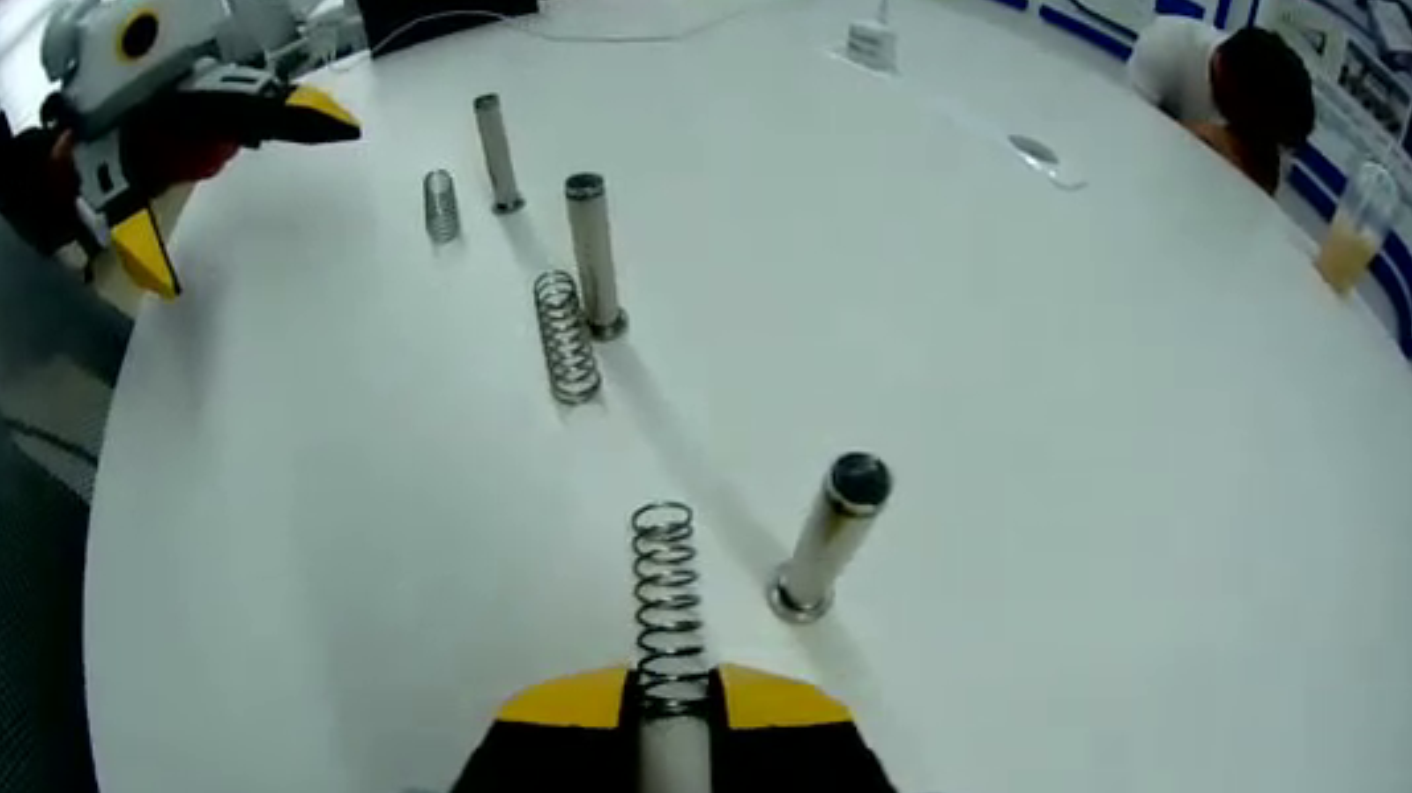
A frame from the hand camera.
Which is farther away in this picture, the bare metal pin at column 852, row 495 or the spring at column 662, row 527?
Answer: The spring
How wide must the gripper open to fit around the spring at column 662, row 527? In millimeters, please.
Answer: Approx. 16 mm
